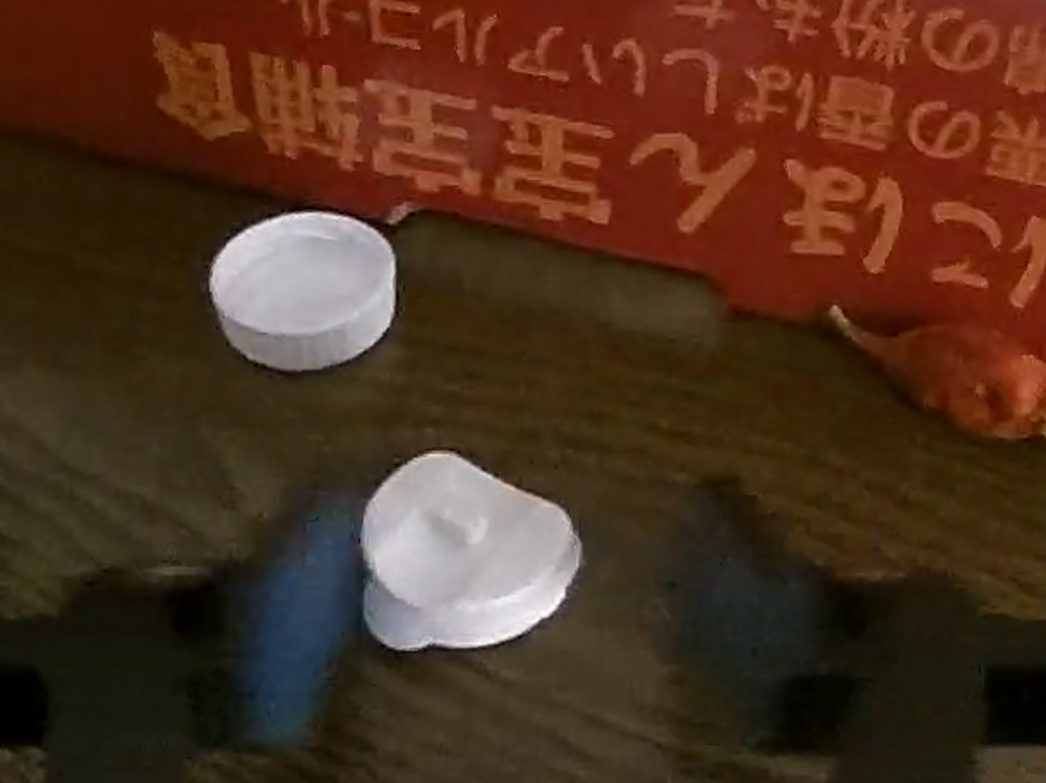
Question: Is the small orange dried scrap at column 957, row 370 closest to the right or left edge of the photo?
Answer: Right

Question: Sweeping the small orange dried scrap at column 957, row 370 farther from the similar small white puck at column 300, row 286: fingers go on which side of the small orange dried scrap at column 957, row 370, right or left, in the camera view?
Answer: Left

